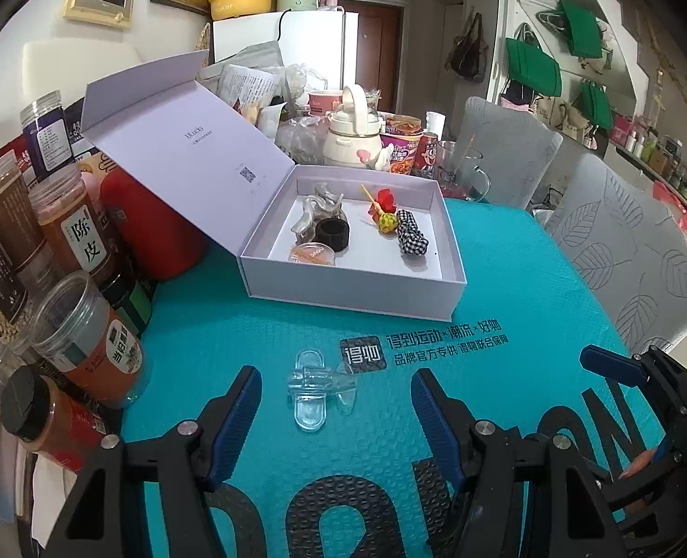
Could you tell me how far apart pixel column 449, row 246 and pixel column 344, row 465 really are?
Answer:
About 25.6 centimeters
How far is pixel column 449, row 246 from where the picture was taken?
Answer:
About 31.6 centimeters
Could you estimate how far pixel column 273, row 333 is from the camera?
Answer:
About 27.0 centimeters
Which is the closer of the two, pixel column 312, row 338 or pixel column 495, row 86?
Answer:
Pixel column 312, row 338
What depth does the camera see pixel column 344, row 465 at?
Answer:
About 18.2 centimeters
